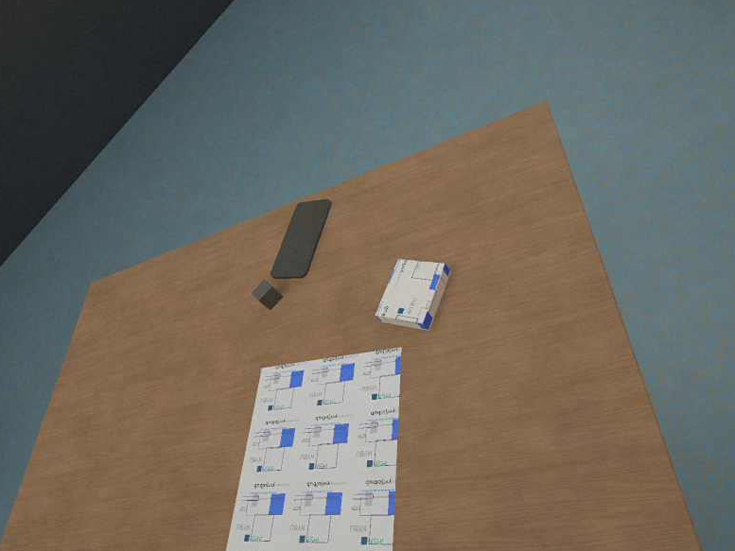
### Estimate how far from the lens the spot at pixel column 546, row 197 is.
about 0.648 m

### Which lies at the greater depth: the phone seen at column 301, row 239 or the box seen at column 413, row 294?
the phone

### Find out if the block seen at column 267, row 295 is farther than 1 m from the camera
nope

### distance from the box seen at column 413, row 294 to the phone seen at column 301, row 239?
about 0.246 m

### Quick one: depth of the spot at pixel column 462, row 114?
about 2.122 m

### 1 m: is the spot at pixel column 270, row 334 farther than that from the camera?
nope

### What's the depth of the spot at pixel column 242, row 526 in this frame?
about 0.610 m

